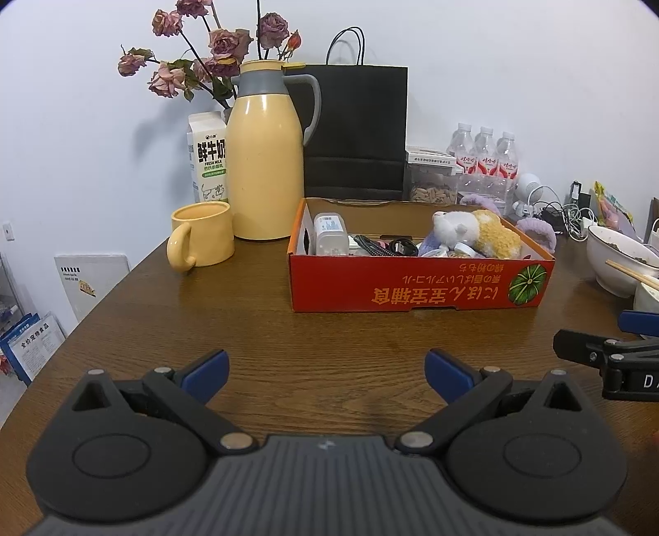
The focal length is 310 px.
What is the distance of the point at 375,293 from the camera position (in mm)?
329

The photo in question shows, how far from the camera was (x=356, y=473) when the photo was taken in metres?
0.050

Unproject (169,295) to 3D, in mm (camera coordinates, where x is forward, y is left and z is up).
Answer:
(372, 211, -26)

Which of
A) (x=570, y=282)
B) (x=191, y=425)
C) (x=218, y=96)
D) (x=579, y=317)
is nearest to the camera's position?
(x=191, y=425)

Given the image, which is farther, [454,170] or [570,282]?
[454,170]

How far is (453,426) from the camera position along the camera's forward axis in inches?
2.50

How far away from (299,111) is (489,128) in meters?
0.459

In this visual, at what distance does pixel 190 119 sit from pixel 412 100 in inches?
19.81

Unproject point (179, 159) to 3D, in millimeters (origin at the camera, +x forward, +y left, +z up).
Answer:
(714, 396, 309)

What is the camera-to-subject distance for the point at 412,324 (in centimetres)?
32.4

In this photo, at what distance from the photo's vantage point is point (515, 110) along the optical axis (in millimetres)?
606

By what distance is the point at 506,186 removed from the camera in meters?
0.661

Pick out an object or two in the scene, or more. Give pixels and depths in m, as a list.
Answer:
- milk carton (208, 156): 0.544 m
- yellow thermos jug (263, 165): 0.469 m
- yellow mug (202, 235): 0.418 m
- red cardboard box (416, 288): 0.325 m
- white container (329, 237): 0.381 m
- black paper bag (358, 132): 0.577 m

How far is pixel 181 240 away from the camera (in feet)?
1.247

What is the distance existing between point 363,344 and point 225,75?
1.699 feet

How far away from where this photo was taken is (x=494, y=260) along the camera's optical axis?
0.308m

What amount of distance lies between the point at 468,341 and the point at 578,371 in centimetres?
14.0

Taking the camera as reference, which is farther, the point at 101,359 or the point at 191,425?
the point at 101,359
